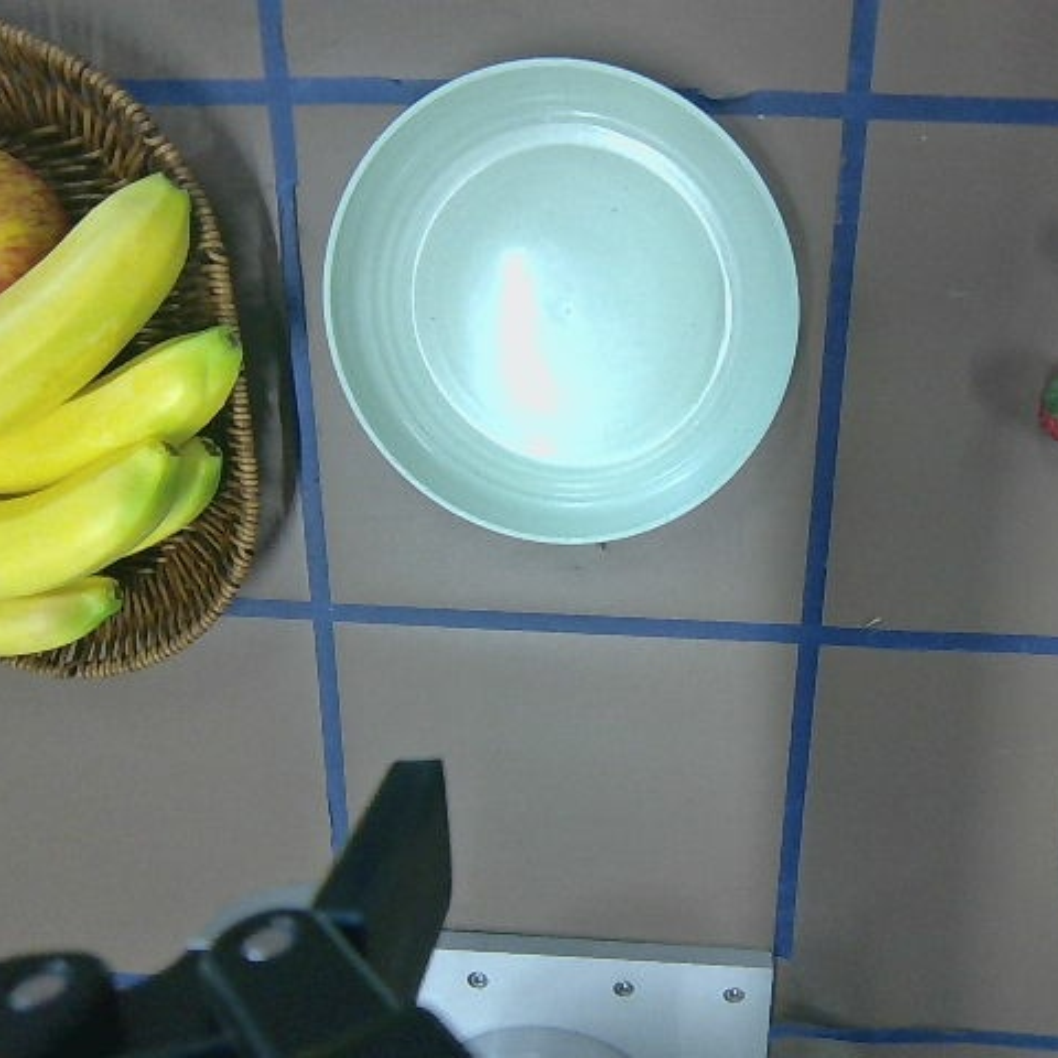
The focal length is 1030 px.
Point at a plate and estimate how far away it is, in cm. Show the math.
Position in the image: (563, 303)
Opposite edges: (560, 60), (560, 541)
Span in pixels = 541 − 60 = 481 px
True span ≈ 19.6 cm
Depth = focal length × true span ÷ span in pixels = 1030 × 19.6 ÷ 481 = 42.0 cm
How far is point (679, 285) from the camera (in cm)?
43.6
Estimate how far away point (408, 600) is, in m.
0.498
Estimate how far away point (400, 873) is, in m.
0.120
